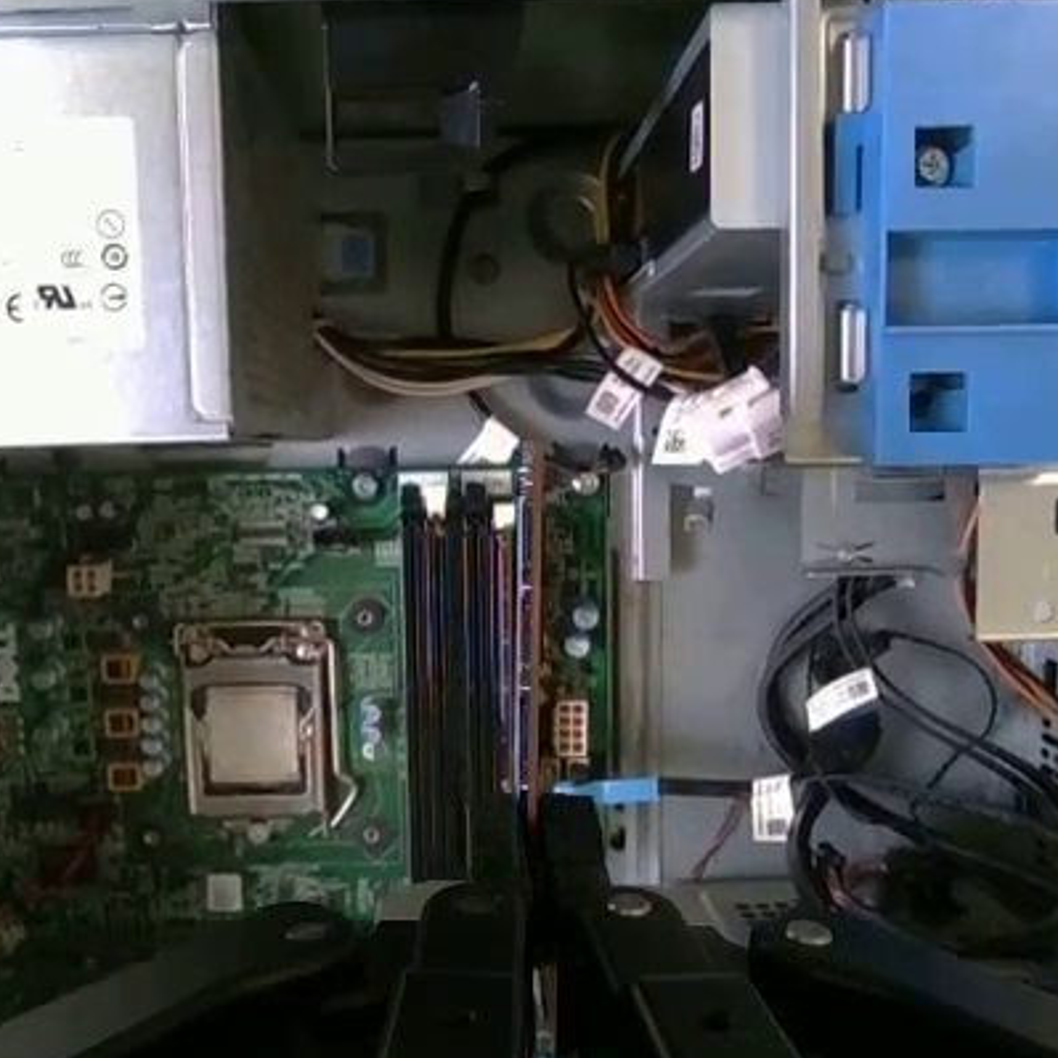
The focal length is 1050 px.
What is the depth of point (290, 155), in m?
0.294
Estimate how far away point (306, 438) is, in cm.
30.6
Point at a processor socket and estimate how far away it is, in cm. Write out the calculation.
Location: (263, 735)
Endpoints: (253, 621), (262, 817)
Size in the image = sqrt((262 - 253)^2 + (817 - 621)^2) = 196 px
True size ≈ 6.7 cm
Depth = focal length * true size / size in the image = 1050 * 6.7 / 196 = 35.9 cm
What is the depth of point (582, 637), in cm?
34.3
